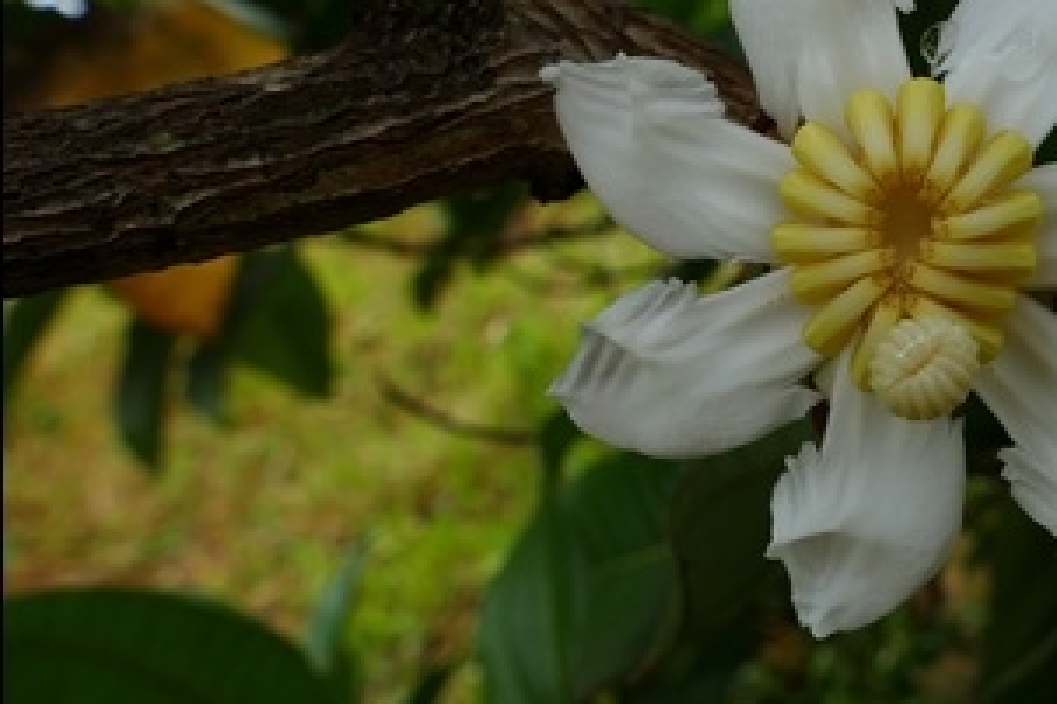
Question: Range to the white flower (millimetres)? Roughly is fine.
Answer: 199 mm

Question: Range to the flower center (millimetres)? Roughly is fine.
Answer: 200 mm

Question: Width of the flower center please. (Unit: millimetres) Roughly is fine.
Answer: 17 mm

